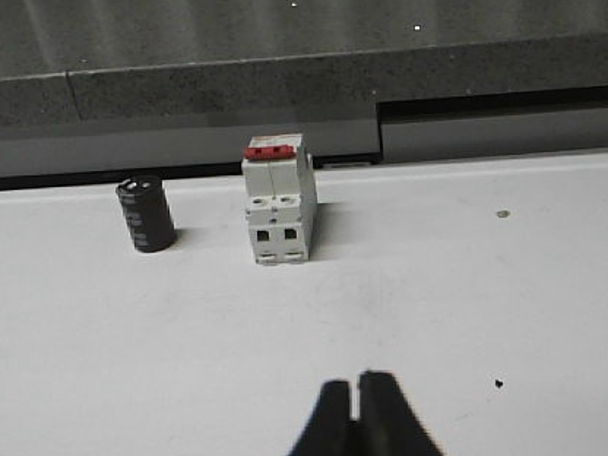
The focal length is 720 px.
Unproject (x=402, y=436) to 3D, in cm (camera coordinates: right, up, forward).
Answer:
(1.3, -2.6, 9.1)

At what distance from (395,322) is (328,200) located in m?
0.152

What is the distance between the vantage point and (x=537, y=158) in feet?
1.797

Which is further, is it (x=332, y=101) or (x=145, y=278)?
(x=332, y=101)

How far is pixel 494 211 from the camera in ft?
1.604

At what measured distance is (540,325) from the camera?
1.257 feet

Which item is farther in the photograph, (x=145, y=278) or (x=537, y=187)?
(x=537, y=187)

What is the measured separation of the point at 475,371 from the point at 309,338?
9.4 centimetres

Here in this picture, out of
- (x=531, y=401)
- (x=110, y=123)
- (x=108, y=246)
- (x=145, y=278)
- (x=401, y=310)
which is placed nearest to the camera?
(x=531, y=401)

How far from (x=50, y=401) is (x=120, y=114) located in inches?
10.05

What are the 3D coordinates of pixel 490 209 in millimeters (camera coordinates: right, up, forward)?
(129, 13, 492)

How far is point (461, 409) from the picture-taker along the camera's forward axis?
338mm

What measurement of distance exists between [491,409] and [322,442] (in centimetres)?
26.7

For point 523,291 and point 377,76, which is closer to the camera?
point 523,291

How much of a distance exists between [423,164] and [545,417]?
0.272m

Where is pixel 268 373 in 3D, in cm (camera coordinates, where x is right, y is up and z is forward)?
(-1.9, -7.6, 37.8)

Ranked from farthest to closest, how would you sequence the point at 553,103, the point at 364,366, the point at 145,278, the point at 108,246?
the point at 553,103
the point at 108,246
the point at 145,278
the point at 364,366

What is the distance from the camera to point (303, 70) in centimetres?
52.5

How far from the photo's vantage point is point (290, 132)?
0.564 meters

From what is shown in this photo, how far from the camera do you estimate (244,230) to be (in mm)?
504

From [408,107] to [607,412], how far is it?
29.2 cm

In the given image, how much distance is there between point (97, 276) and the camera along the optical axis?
1.557 ft

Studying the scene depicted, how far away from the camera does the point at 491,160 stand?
1.820 ft
